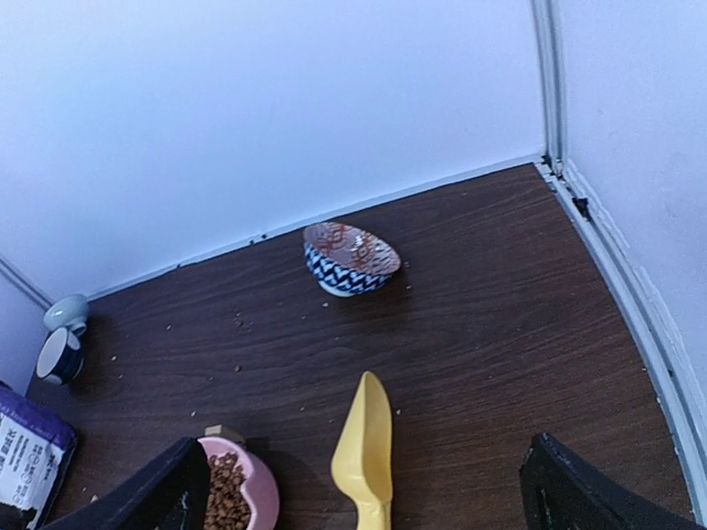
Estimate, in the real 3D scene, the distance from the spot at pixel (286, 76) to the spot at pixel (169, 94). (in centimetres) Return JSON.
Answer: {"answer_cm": 17.1}
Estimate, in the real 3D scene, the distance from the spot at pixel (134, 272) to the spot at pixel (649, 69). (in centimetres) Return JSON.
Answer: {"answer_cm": 88.8}
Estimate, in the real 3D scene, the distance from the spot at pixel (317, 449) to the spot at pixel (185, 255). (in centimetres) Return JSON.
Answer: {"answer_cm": 48.0}
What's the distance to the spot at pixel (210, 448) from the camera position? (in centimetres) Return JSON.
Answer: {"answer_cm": 33.1}
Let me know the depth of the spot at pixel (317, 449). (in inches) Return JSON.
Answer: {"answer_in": 13.6}
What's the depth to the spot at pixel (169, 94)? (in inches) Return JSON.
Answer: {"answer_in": 17.4}
